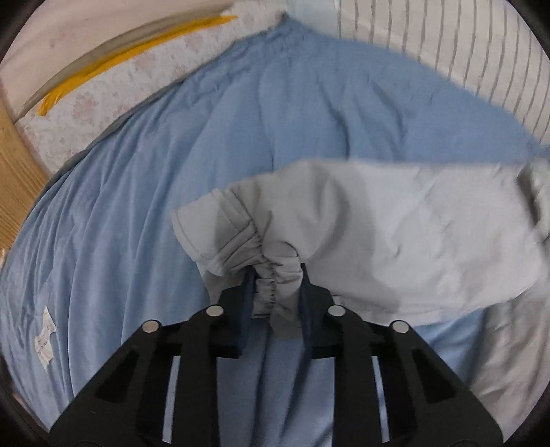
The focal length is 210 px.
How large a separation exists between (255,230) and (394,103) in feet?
1.322

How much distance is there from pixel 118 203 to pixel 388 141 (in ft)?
1.264

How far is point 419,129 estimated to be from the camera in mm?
275

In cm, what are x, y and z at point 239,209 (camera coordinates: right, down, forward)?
(-2.0, -0.6, 11.7)

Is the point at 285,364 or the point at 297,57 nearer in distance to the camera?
the point at 285,364

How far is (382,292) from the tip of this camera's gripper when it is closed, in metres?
0.082

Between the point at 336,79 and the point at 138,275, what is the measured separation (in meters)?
0.513

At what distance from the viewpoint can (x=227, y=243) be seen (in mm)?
111

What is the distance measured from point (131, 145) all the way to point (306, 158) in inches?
12.58

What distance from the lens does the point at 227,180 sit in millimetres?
219

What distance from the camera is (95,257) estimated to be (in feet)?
0.630

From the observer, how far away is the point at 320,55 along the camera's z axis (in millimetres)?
525

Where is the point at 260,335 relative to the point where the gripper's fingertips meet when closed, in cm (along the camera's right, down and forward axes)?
(-1.0, 5.2, 1.2)

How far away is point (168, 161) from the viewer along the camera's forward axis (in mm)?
265

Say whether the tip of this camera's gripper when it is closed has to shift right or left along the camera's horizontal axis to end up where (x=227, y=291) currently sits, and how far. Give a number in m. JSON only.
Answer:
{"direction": "left", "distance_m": 0.021}

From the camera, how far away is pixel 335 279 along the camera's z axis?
0.136m

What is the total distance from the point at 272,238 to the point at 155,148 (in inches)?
11.66

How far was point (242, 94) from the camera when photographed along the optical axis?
35.3 cm

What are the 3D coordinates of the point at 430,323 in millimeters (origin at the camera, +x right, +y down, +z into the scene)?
(131, 88, 128)

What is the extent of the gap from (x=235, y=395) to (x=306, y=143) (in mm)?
276

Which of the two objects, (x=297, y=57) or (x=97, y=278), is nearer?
(x=97, y=278)

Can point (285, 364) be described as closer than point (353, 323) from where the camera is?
No

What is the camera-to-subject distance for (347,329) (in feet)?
0.210

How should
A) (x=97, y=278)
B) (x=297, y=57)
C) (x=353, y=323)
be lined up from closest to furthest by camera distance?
(x=353, y=323), (x=97, y=278), (x=297, y=57)

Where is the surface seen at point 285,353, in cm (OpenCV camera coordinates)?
(0.8, 9.9, 13.5)

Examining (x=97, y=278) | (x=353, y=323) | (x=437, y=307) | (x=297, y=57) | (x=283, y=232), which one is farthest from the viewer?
(x=297, y=57)

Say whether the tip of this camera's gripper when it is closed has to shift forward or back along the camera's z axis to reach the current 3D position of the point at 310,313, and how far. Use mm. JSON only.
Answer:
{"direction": "back", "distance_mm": 53}
